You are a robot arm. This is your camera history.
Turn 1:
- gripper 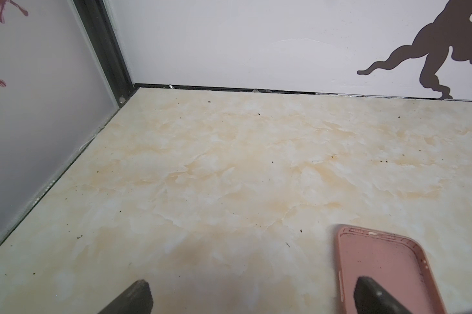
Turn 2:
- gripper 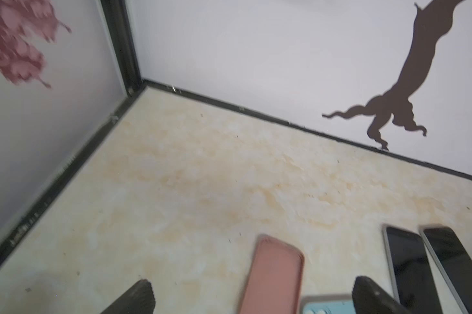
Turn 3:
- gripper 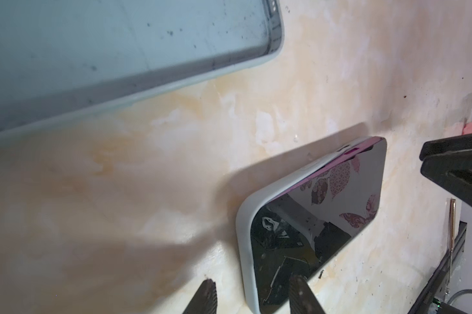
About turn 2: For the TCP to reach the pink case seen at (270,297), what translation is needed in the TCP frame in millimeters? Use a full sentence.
I can touch the pink case seen at (270,297) with my fingertips by moving 27 mm right, 188 mm down and 129 mm forward.
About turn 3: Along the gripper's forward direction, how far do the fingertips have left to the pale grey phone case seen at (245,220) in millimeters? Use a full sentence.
Counting only the direction the gripper points, the pale grey phone case seen at (245,220) is ahead of the jaw tips by 24 mm.
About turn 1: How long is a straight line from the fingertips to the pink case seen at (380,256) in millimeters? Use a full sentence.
The Euclidean distance from the gripper fingertips to the pink case seen at (380,256) is 153 mm.
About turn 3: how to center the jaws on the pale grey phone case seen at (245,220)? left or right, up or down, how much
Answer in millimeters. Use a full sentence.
The gripper is lined up with the pale grey phone case seen at (245,220) once it moves 2 mm left and 19 mm up.
